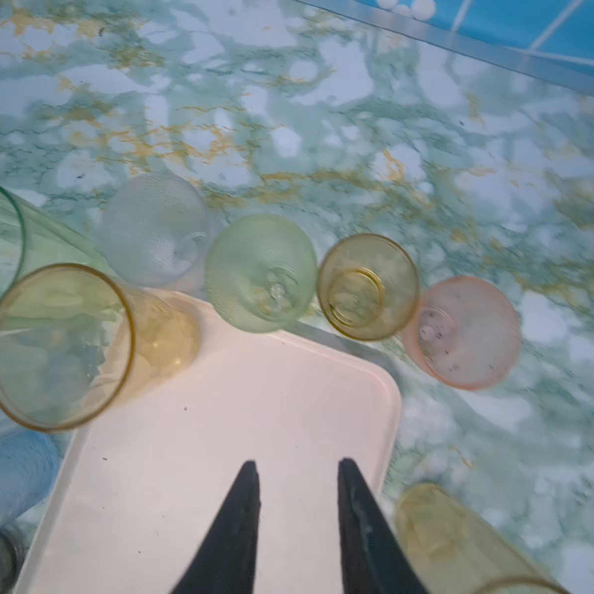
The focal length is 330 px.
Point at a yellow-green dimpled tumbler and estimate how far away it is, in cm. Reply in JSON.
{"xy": [262, 258], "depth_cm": 23.1}
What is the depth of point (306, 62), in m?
0.354
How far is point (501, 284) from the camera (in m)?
0.317
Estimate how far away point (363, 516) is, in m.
0.072
